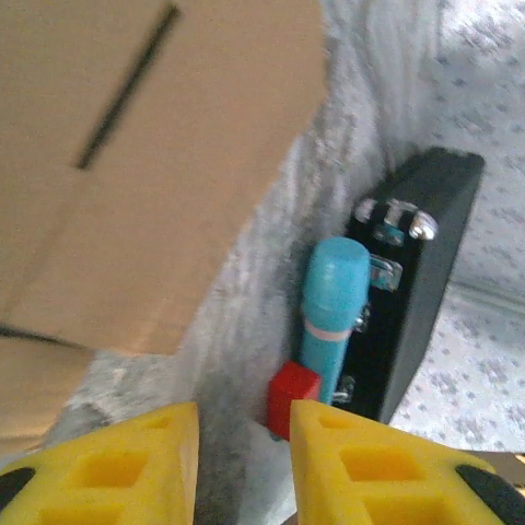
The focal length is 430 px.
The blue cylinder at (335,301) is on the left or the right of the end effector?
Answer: right
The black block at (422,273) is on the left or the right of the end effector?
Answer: right
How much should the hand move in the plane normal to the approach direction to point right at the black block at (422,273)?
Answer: 0.147 meters to the right / 0.085 meters down
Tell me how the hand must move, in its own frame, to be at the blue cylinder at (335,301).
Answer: 0.065 meters to the right / 0.080 meters down / 0.188 meters forward
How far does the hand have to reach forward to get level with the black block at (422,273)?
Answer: 0.242 meters
